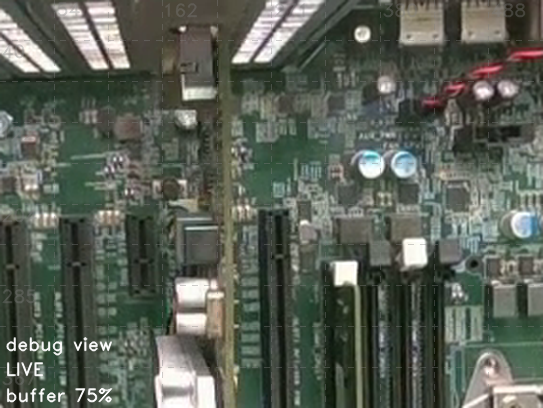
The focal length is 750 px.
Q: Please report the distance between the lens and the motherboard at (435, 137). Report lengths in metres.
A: 0.243 m
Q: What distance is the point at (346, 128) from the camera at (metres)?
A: 0.239 m
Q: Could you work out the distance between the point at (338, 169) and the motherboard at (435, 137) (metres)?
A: 0.032 m
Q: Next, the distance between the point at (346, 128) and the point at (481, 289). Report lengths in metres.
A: 0.066 m
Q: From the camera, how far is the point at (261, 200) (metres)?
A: 0.236 m
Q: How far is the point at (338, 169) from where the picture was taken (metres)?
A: 0.239 m
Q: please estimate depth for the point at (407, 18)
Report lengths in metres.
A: 0.225 m
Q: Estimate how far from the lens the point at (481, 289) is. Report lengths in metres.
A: 0.246 m
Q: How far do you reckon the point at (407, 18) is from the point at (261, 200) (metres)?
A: 0.068 m
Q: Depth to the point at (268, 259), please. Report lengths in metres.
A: 0.231 m
